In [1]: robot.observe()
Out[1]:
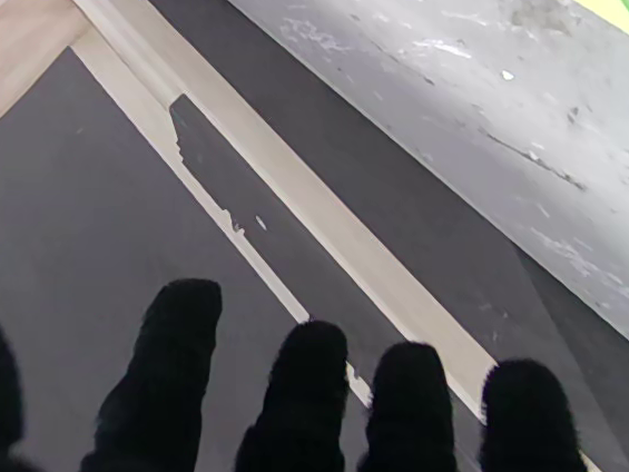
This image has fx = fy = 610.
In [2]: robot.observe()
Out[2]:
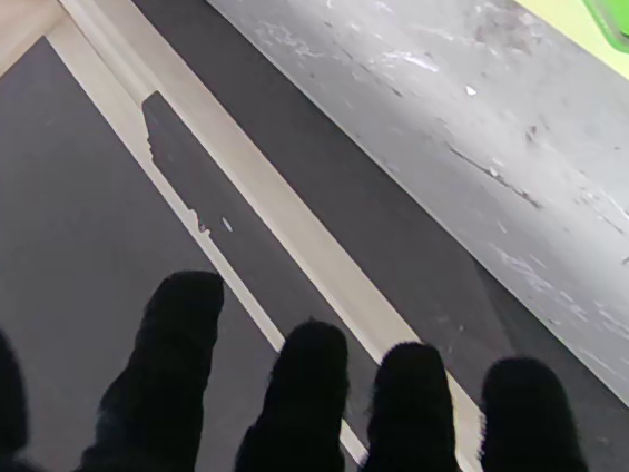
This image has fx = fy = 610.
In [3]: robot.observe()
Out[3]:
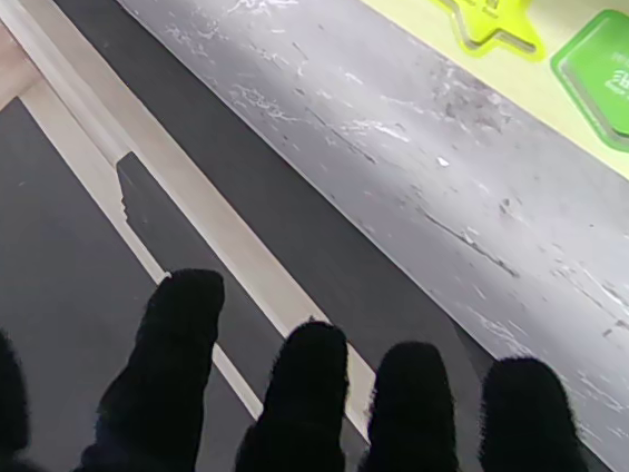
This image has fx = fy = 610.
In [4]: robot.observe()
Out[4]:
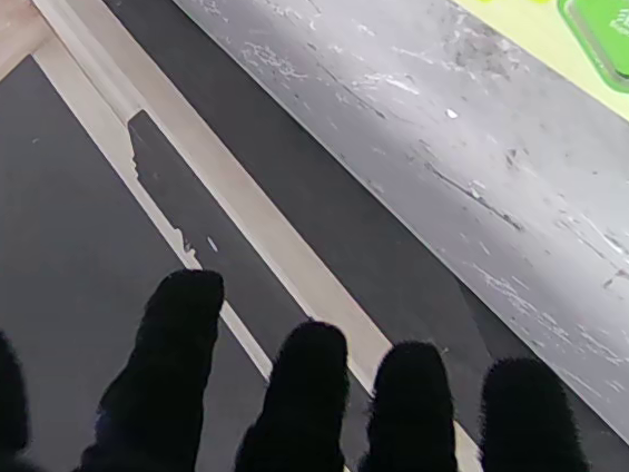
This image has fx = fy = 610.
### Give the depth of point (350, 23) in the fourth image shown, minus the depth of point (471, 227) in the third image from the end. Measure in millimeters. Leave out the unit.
-129

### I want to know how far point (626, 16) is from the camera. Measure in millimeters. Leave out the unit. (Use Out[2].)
202

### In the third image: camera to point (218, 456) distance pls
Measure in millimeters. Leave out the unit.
500

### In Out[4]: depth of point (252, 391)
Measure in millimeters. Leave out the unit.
517

